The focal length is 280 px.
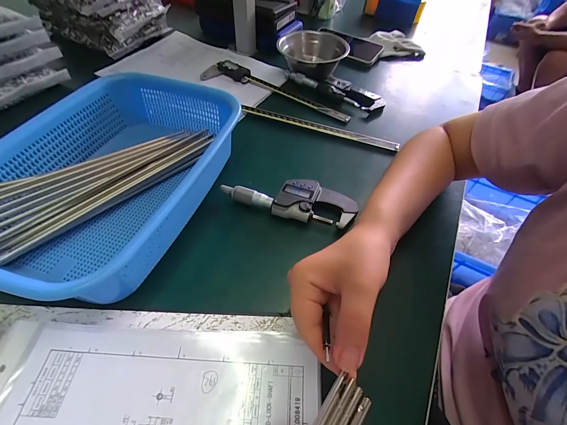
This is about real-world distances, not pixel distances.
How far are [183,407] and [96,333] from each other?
0.091m

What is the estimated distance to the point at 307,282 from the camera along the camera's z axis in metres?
0.202

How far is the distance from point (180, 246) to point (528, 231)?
0.332 metres

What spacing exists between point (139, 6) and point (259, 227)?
0.508 metres

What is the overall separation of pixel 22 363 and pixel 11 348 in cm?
1.5

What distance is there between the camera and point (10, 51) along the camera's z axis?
39.2 cm

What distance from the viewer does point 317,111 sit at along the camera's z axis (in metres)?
0.452

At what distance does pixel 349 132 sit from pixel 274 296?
0.892 feet

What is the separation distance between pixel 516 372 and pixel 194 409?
23.4 centimetres

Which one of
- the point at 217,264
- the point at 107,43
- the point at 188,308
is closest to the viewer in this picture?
the point at 188,308

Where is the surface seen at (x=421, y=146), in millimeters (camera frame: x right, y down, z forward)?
(150, -72, 304)

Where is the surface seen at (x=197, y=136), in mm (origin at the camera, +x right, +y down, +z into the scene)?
(-120, -106, 391)

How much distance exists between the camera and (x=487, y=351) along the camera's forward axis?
26.2cm

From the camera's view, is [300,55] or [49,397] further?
[300,55]

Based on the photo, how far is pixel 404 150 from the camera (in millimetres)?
310

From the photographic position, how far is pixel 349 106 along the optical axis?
45.7 cm

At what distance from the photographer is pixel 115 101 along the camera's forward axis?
0.374 meters

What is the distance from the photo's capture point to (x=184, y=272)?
0.288 metres

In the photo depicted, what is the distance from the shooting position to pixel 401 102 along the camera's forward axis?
0.494 m

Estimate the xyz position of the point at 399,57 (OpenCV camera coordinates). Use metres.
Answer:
(0.239, -0.320, 0.578)

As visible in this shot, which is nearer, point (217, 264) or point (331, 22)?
point (217, 264)

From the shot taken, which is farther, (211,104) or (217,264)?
(211,104)

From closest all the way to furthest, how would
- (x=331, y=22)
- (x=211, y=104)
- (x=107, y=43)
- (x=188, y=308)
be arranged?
(x=188, y=308)
(x=211, y=104)
(x=107, y=43)
(x=331, y=22)
